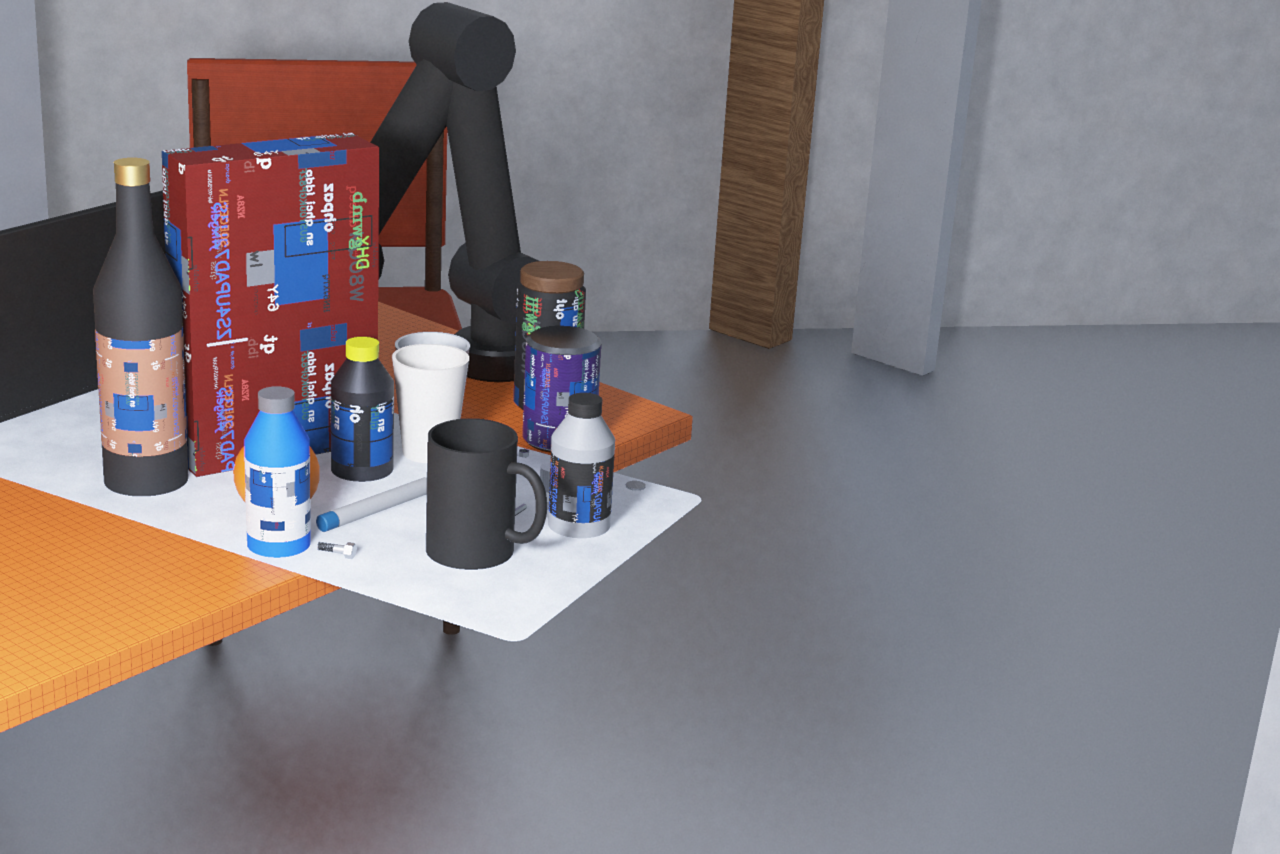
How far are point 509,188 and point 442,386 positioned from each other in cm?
28.6

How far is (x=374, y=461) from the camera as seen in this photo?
176.5 cm

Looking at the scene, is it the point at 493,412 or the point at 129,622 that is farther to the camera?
the point at 493,412

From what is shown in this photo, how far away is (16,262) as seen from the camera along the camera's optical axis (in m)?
1.77

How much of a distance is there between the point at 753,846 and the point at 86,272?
124.2 cm

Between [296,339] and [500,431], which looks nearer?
[500,431]

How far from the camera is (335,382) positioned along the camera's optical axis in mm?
1746

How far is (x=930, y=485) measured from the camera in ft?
12.29

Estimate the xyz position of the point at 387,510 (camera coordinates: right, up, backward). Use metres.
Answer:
(-0.229, -0.076, -1.714)

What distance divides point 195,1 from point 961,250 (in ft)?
6.16

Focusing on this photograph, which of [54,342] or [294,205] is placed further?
[54,342]

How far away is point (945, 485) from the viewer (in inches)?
147.60

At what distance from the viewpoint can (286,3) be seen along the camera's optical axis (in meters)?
4.03

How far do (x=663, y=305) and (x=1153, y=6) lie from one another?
1347mm

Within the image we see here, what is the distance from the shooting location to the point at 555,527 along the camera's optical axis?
1690 millimetres

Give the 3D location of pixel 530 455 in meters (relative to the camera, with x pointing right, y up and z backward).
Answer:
(-0.107, -0.028, -1.849)

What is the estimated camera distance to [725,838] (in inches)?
102.01
